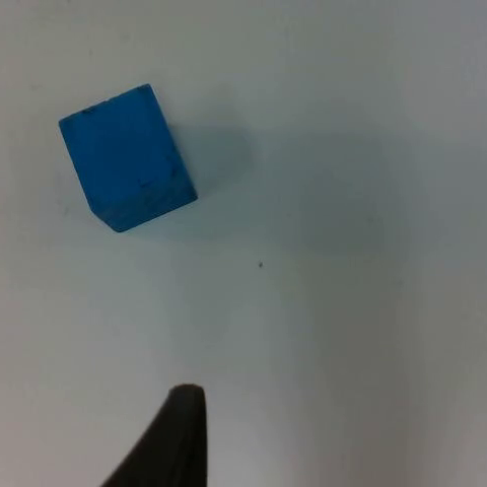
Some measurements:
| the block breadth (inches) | 2 |
